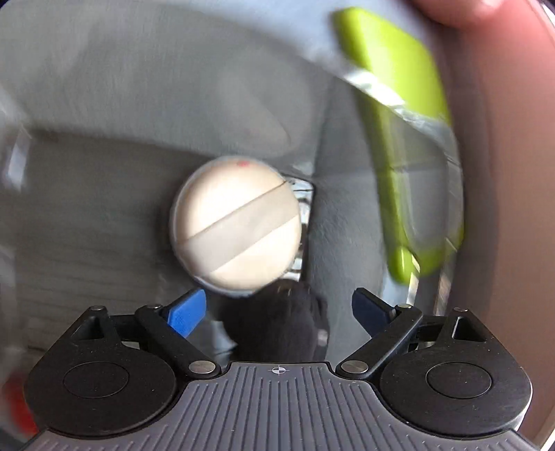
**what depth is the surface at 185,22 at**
15.7 centimeters.

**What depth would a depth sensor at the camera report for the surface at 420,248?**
30.1 centimeters.

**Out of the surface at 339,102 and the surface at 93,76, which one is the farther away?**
The surface at 339,102.

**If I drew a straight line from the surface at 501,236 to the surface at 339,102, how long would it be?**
38.1 centimeters.

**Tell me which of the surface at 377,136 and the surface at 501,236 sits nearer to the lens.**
The surface at 377,136.

